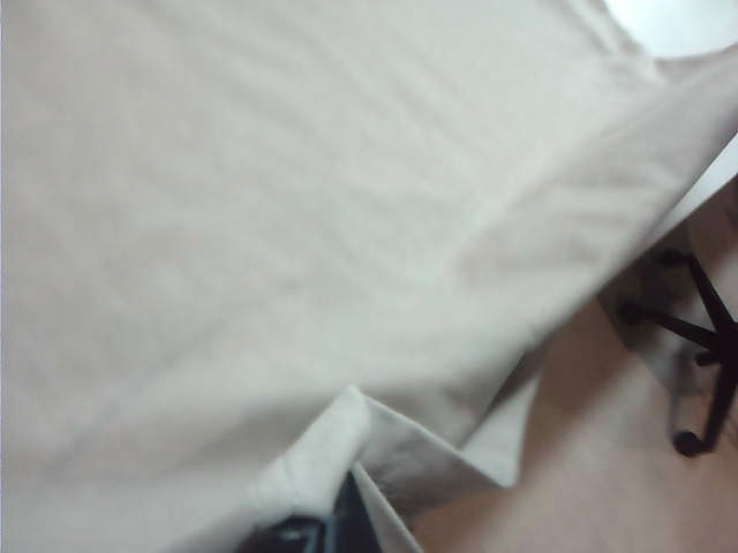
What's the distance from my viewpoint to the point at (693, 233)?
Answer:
About 181 cm.
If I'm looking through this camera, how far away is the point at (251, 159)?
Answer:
About 20 cm.
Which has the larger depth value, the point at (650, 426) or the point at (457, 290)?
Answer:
The point at (650, 426).
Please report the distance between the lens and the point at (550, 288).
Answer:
About 23 cm.
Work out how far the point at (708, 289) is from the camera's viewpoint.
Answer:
About 153 cm.
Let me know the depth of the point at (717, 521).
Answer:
About 141 cm.
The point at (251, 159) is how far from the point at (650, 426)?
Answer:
About 149 cm.
